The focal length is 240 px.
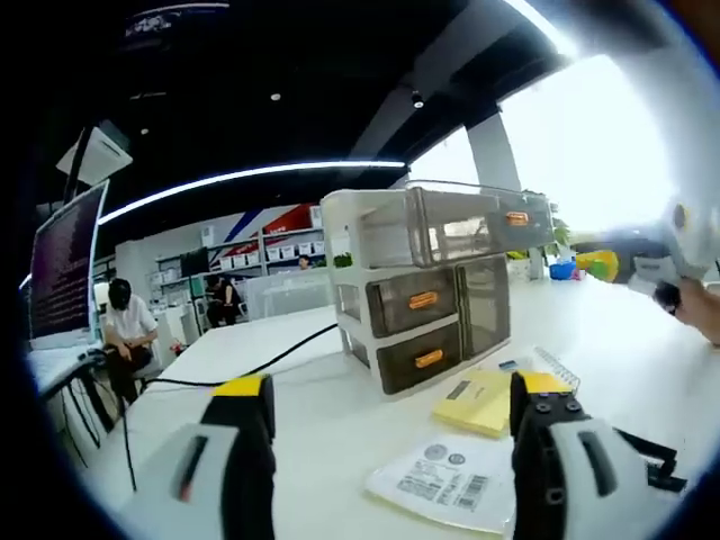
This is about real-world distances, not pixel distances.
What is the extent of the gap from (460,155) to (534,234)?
3.203m

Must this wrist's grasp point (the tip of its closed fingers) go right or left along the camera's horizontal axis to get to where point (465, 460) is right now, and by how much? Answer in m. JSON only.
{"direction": "right", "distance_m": 0.063}

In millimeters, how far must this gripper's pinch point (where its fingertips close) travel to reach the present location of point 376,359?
125

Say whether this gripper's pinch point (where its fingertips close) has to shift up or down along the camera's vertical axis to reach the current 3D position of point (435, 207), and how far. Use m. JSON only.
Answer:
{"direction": "up", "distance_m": 0.098}

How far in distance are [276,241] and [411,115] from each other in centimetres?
358.1

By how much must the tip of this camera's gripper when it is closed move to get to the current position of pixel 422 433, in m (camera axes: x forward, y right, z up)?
(0.054, 0.037, -0.090)

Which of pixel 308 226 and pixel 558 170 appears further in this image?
pixel 308 226

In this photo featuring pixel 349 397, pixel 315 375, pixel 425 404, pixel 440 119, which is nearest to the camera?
pixel 425 404

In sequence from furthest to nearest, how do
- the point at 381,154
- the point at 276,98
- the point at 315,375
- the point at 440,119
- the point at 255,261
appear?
the point at 255,261 → the point at 381,154 → the point at 440,119 → the point at 276,98 → the point at 315,375

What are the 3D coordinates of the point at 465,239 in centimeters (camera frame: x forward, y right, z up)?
(16.3, 5.8, 2.8)

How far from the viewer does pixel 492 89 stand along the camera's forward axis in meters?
1.834

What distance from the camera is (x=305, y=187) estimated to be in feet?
14.674

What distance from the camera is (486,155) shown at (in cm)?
241.7

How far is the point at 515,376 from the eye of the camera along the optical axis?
97mm

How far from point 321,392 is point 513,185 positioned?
2.727m

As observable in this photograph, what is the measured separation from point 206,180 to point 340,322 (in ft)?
12.732

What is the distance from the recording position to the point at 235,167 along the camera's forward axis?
2.874 metres

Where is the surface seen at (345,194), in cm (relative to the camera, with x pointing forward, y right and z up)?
(24.0, -4.1, 8.9)

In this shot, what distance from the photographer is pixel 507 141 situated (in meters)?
2.078

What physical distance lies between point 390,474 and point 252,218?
17.225 ft

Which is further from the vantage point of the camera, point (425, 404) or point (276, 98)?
point (276, 98)

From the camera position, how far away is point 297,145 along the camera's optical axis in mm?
2933

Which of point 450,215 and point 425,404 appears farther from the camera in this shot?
point 425,404

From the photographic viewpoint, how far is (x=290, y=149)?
9.722 ft

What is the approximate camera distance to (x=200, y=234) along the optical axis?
145.79 inches

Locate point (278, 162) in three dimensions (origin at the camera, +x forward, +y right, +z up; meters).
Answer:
(3.203, -1.701, 1.845)

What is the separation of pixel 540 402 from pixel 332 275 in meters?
0.341
